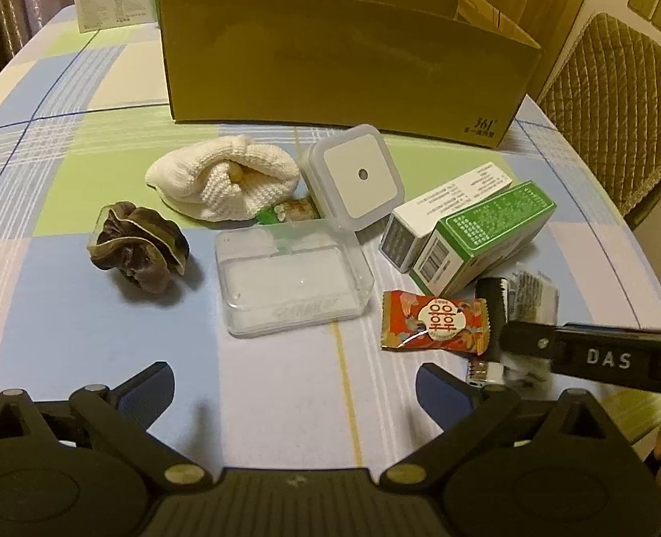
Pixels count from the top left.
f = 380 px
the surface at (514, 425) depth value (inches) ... 3
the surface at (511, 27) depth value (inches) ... 12
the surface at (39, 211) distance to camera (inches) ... 9
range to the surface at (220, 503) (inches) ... 2
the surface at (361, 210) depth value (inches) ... 10
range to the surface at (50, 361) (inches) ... 7
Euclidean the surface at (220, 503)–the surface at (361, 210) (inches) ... 9
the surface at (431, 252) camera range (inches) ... 9
